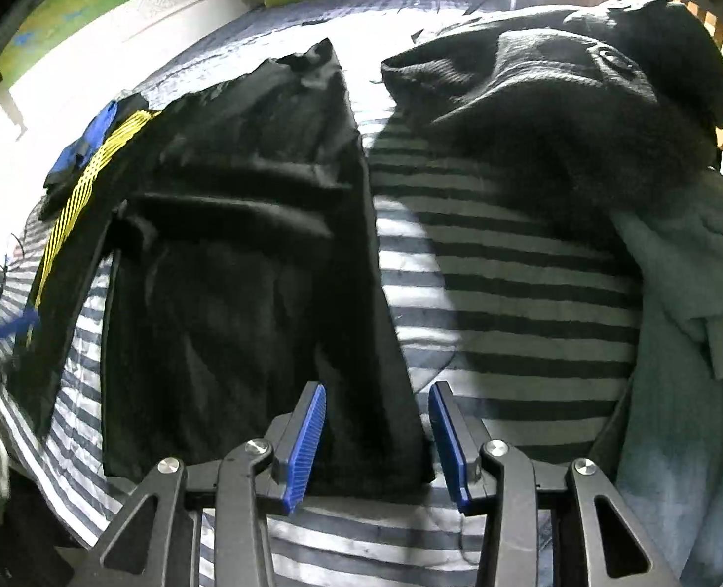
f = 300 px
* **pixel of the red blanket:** No red blanket in view.
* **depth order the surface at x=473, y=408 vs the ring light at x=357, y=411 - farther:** No ring light visible.
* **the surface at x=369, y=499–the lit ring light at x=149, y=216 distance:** Lit ring light not visible.
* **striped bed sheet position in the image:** x=513, y=285
